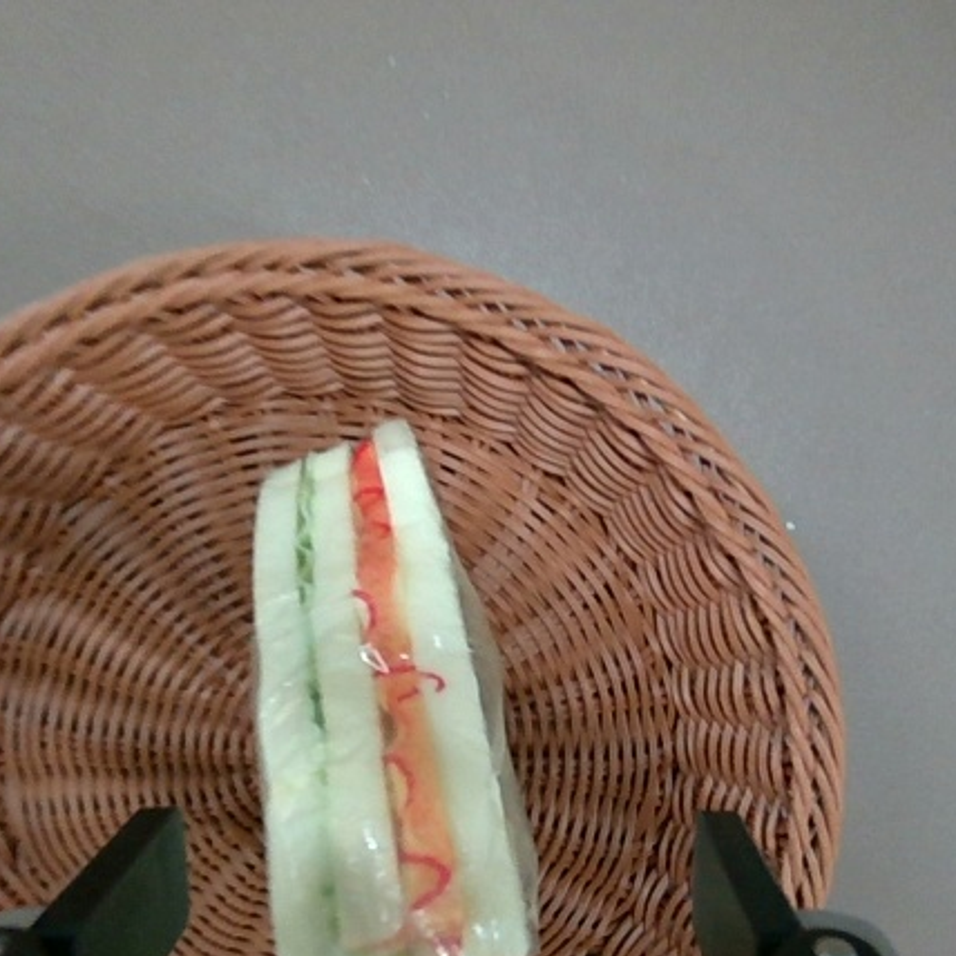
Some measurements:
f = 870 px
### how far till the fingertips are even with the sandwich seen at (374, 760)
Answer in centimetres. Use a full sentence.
Counting only the direction the gripper points, the sandwich seen at (374, 760) is ahead of the jaw tips by 1.3cm.

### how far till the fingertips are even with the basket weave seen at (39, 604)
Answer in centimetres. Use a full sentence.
Counting only the direction the gripper points, the basket weave seen at (39, 604) is ahead of the jaw tips by 11.1cm.

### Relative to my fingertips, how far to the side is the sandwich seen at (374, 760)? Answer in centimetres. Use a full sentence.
I need to move sideways to line up with the sandwich seen at (374, 760), and the move is 1.5cm left.

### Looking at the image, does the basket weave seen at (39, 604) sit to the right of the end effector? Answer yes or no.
no

